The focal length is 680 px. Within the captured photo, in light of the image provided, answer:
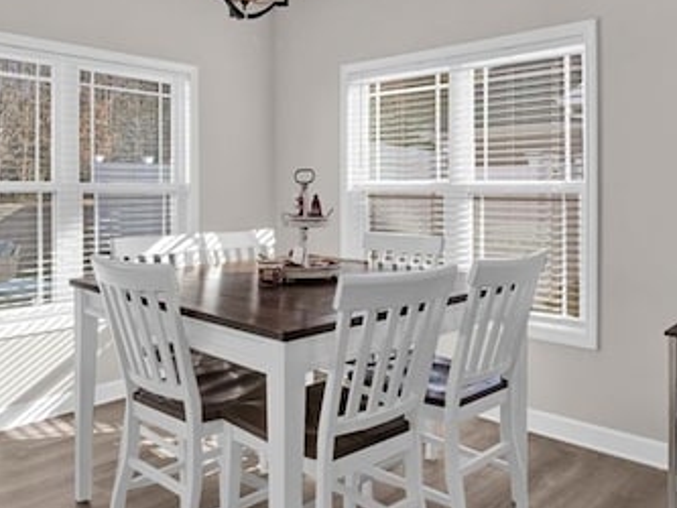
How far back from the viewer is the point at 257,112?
4.87m

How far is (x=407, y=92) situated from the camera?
4242 millimetres

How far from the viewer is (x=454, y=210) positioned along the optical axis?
4042 millimetres

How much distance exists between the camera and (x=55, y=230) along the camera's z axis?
12.8ft

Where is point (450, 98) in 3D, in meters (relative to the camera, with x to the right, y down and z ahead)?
(0.66, -0.93, 3.99)

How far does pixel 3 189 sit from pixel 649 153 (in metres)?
3.34

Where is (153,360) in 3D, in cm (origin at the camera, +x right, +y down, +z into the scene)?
(-61, 35, 225)

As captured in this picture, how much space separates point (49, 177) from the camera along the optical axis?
151 inches

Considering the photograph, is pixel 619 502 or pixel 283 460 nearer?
pixel 283 460

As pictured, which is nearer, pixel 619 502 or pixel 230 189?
pixel 619 502

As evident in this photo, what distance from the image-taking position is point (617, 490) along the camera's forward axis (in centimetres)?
305

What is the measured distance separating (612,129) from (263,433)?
2.32 meters

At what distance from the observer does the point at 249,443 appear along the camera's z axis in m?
2.11

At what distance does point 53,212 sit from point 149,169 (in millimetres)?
688

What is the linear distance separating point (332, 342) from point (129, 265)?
0.68 m

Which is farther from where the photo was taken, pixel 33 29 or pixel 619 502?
pixel 33 29

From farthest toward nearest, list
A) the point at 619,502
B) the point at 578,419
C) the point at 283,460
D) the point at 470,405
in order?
the point at 578,419
the point at 619,502
the point at 470,405
the point at 283,460

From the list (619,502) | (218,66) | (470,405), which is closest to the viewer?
(470,405)

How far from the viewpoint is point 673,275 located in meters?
3.19

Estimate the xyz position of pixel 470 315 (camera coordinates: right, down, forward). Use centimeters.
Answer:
(44, 20, 228)

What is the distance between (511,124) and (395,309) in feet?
7.16

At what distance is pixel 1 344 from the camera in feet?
12.1

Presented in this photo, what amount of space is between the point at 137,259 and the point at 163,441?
3.87 feet
